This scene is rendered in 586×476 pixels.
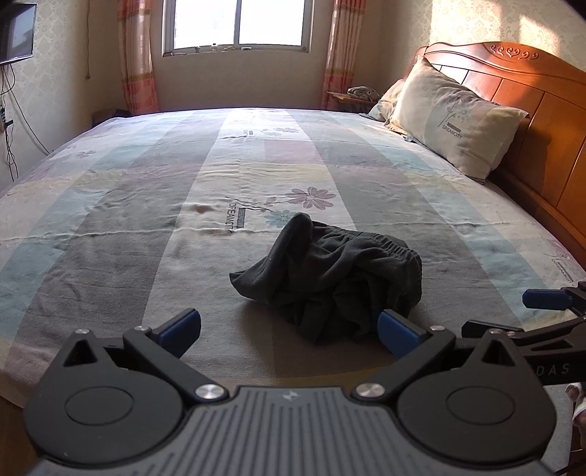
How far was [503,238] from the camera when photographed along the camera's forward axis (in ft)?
1.741

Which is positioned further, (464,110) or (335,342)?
(464,110)

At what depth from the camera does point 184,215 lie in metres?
0.507

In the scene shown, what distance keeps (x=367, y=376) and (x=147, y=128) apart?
1.337 m

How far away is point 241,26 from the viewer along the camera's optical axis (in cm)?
196.1

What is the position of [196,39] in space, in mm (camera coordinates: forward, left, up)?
(1977, 913, 2029)

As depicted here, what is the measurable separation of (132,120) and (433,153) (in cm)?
165.6

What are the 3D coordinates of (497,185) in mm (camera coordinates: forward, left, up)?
(846, -836, 250)

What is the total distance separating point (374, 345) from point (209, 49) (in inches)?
109.59

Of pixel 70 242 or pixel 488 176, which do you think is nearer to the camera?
pixel 70 242

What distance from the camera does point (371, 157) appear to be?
33.38 inches

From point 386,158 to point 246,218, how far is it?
0.599 metres

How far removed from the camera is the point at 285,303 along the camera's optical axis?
314 mm

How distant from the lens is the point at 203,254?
423 millimetres

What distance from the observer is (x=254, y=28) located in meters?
1.992

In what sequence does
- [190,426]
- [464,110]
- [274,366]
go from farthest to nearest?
[464,110], [274,366], [190,426]

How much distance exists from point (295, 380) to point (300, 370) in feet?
0.046

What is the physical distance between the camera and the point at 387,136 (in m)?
1.172

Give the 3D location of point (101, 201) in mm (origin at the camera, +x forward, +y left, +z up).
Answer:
(537, 453, 109)

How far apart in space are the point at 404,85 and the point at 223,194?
1127mm

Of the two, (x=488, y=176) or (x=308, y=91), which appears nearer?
(x=488, y=176)

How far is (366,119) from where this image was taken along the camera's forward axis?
1.545 metres

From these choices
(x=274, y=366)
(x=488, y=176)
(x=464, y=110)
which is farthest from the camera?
(x=488, y=176)
